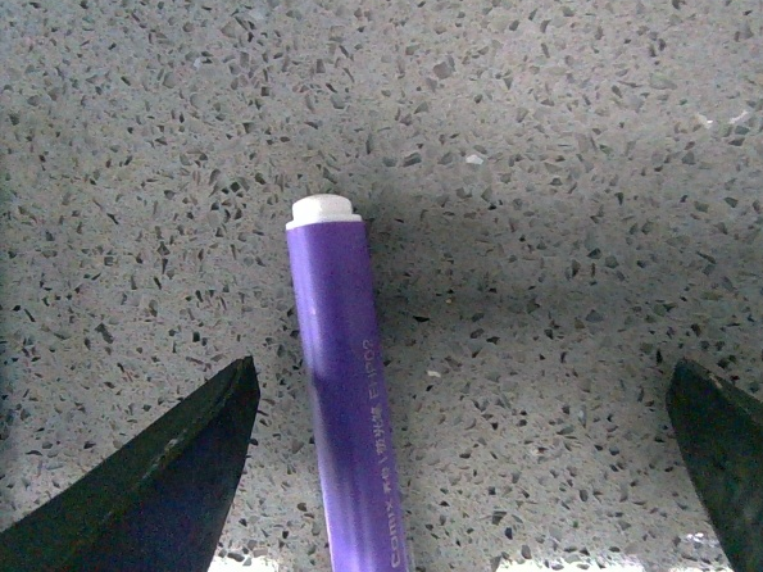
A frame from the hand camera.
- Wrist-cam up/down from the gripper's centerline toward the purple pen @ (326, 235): Up
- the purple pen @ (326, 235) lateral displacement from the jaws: 0.025 m left
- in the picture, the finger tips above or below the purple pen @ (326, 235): Below
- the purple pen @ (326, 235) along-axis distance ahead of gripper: 0.010 m
